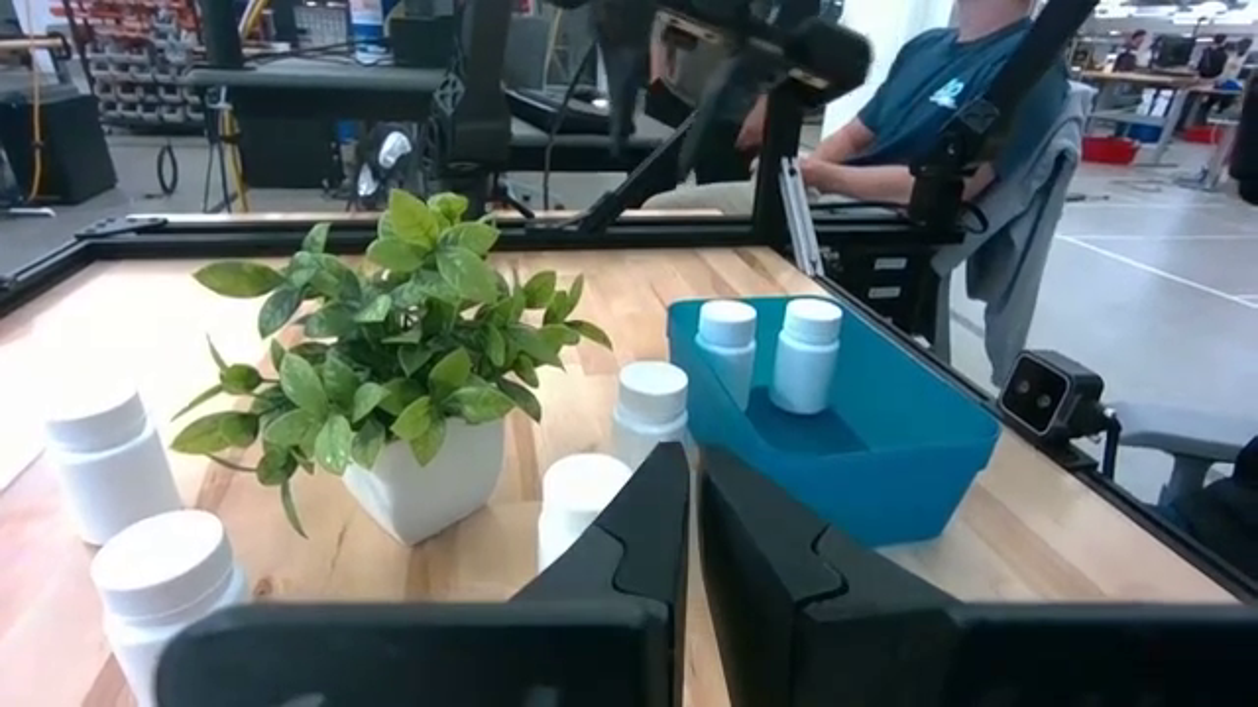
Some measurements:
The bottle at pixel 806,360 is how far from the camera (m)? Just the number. 0.431
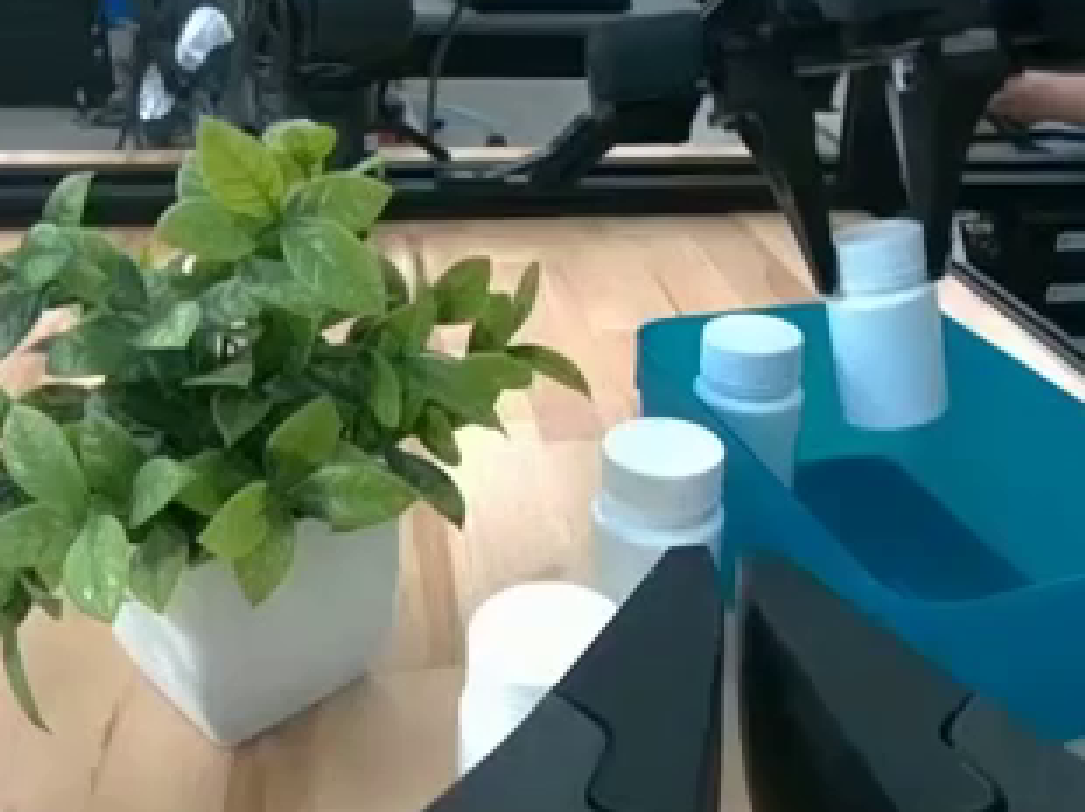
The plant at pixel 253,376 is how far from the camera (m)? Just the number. 0.252
